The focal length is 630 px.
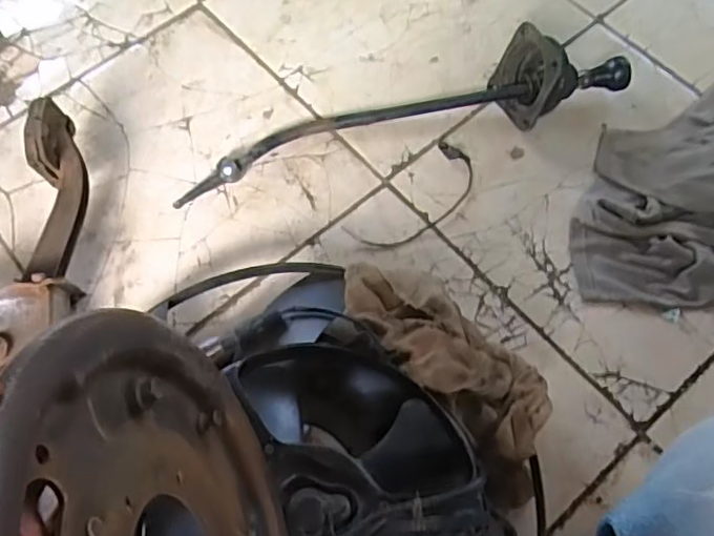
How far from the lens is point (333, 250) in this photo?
733 millimetres

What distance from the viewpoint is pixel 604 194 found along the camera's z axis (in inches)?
29.27

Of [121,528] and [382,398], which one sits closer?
[121,528]

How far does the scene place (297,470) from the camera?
20.62 inches

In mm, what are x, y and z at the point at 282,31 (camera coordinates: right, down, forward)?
(-99, -317, 840)

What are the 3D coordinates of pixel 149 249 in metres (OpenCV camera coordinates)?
(-0.245, -0.022, 0.741)

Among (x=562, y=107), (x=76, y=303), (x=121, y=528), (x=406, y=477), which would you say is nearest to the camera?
(x=121, y=528)

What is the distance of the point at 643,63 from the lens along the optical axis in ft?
2.646

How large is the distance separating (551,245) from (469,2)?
1.192ft

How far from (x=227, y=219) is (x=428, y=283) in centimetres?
26.4

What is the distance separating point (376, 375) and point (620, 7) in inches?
23.57

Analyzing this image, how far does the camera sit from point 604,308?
2.302 feet

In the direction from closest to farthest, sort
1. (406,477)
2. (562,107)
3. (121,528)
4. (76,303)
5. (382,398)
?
(121,528) → (406,477) → (382,398) → (76,303) → (562,107)

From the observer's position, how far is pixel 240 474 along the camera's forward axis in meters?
0.465

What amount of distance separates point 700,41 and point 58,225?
0.818 meters

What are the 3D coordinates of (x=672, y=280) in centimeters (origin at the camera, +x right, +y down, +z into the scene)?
(35.6, 1.4, 70.8)

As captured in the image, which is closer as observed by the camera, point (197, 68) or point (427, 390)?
point (427, 390)

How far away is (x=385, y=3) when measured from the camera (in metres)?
0.858

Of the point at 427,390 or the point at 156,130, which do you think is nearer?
the point at 427,390

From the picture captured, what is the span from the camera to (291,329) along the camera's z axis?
0.654 m

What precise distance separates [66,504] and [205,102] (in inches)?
24.40

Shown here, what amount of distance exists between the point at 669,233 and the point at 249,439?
1.700ft

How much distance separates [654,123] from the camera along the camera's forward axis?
2.559ft
